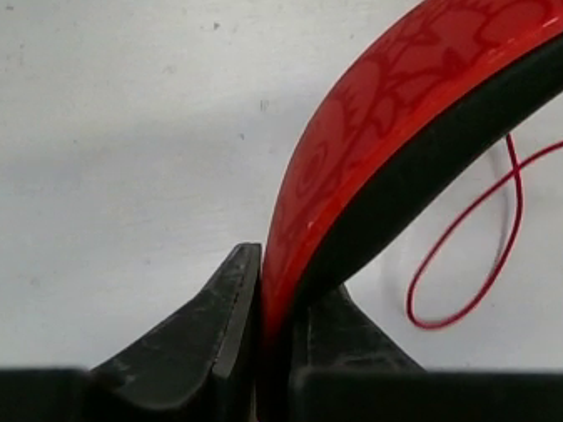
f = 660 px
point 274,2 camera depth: 32.5cm
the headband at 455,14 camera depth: 9.2cm
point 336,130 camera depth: 9.8cm
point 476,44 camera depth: 8.4cm
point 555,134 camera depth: 36.6cm
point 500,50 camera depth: 8.1cm
